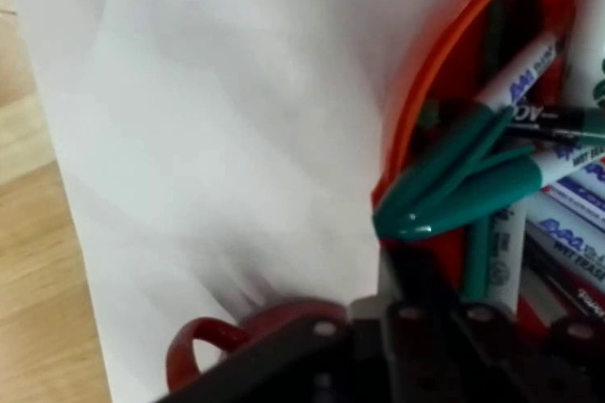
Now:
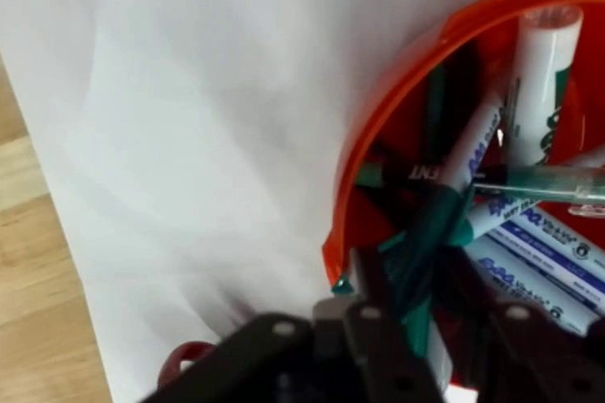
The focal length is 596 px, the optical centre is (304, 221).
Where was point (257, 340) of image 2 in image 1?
on the gripper
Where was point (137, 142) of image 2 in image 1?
[124, 106]
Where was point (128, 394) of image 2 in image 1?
[135, 394]
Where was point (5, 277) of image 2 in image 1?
out of view
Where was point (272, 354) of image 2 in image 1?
on the gripper
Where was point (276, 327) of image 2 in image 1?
on the gripper
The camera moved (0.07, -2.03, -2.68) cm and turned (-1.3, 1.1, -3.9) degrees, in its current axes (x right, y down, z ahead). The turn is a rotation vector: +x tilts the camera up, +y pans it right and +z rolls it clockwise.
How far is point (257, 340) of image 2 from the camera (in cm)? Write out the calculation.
Match in image 1: it moves with the camera, so can't triangulate
Estimated depth ~ 11.4 cm
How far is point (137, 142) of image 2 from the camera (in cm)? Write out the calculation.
Match in image 1: (124, 106)
Lens distortion: small
Without the rotation = (124, 106) rotated by (1.3, -1.1, 3.9) degrees = (119, 79)
Shift in y = 79 - 142 = -63 px
Pixels from centre = 79 - 221 = -142 px
Depth = (focal length * move down - pixels from centre * move ahead) / shift = (596 * (-2.03) - (-142) * (-2.68)) / (-63) = (-1209.88 - 380.56) / (-63) = -1590.44 / (-63) = 25.2 cm
